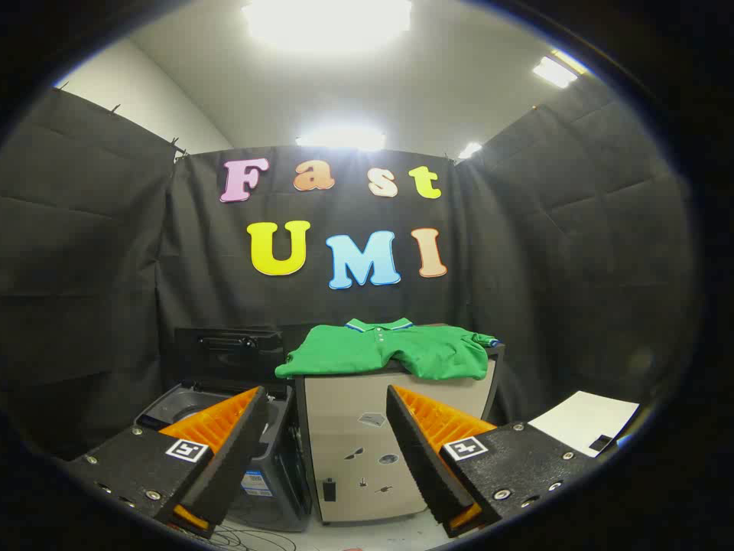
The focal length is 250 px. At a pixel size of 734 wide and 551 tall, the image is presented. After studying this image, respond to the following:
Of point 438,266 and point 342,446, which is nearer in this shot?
point 342,446

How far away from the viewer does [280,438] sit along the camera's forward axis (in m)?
0.438

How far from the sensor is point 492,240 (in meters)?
1.134

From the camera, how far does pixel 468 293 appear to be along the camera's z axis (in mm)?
1227

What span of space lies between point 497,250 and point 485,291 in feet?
0.776

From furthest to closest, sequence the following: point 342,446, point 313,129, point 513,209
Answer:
point 313,129 → point 513,209 → point 342,446

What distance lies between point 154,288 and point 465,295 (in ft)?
5.046

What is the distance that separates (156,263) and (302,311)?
79.2 cm

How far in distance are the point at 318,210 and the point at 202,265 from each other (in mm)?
682

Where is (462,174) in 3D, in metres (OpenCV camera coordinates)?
(0.604, -0.701, 1.342)

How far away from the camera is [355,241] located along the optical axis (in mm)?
1263

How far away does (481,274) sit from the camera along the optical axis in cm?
116.6

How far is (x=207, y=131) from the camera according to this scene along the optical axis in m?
1.722

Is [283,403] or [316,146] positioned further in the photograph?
[316,146]

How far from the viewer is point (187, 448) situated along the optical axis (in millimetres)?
51

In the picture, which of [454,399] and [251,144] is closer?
[454,399]

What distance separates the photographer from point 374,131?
8.293 feet

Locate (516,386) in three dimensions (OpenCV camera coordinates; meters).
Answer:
(0.698, 0.551, 0.873)

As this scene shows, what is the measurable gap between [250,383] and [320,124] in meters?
2.937

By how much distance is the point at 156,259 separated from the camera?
2.917 feet

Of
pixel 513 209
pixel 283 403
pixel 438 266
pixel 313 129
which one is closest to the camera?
pixel 283 403

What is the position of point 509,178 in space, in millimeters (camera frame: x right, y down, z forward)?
(729, -552, 1016)

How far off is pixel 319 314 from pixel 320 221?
0.553m
